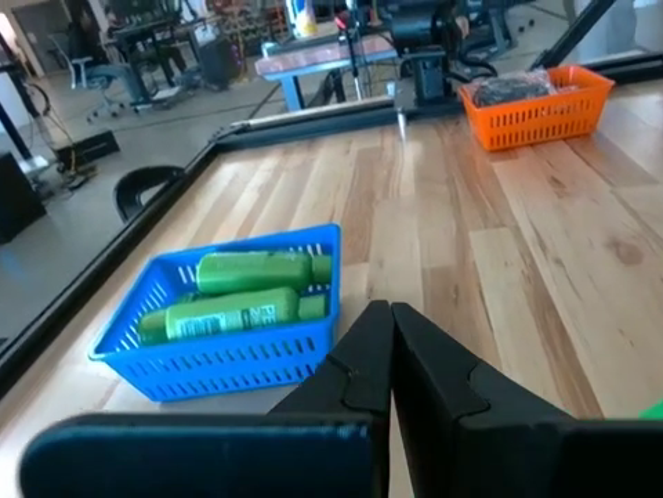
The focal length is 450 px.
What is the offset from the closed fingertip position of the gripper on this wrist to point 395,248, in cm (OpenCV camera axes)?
(4.4, -2.1, 29.6)

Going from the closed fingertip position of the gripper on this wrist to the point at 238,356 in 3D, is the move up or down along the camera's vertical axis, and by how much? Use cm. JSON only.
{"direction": "down", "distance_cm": 4.6}

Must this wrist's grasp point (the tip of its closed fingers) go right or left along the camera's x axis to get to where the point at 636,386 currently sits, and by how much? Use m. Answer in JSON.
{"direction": "right", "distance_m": 0.150}

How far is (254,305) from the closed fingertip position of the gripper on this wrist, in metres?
0.18

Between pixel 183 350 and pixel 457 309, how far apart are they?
7.36 inches

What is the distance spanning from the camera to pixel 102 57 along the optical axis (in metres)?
4.94

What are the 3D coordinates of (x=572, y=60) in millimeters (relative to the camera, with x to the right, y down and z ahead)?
(416, -326, 750)

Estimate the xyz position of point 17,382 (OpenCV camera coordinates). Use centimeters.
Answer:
(-25.1, 10.7, 36.5)

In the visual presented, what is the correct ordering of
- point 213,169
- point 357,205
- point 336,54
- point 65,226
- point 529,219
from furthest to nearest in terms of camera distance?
point 65,226
point 336,54
point 213,169
point 357,205
point 529,219

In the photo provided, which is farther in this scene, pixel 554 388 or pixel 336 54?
pixel 336 54

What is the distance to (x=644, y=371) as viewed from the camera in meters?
0.24

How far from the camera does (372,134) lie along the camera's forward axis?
2.273 ft

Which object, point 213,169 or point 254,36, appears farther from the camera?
point 254,36

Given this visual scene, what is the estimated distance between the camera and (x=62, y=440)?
3.5cm

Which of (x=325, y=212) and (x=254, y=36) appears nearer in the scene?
(x=325, y=212)

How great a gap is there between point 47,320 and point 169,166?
0.969ft

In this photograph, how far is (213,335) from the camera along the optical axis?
10.82 inches

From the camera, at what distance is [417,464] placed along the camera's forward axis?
79 millimetres

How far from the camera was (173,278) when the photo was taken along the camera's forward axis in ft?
1.21

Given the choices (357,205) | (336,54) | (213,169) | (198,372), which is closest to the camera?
(198,372)

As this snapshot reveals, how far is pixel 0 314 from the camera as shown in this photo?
227.6 centimetres

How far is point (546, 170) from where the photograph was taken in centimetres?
46.5

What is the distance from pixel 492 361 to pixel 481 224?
16.7 cm

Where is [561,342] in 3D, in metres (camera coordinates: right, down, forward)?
(0.143, 0.058, 0.270)

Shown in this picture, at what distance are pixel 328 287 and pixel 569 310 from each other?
16.5cm

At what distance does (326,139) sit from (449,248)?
399 millimetres

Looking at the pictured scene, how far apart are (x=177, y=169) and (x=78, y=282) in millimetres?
250
